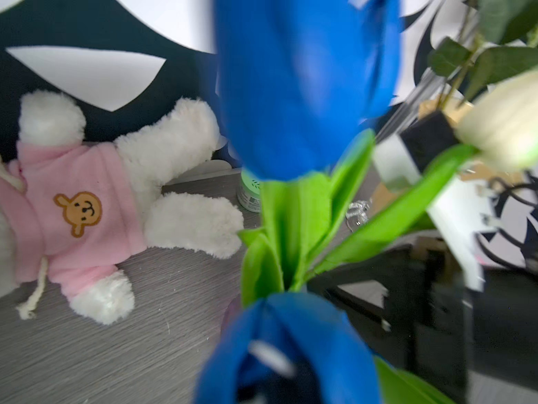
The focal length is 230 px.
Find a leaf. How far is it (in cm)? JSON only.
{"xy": [451, 55], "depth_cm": 22.0}
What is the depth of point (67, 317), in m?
0.239
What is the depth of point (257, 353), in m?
0.062
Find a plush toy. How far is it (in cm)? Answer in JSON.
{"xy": [56, 214], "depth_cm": 20.9}
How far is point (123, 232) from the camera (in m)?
0.241
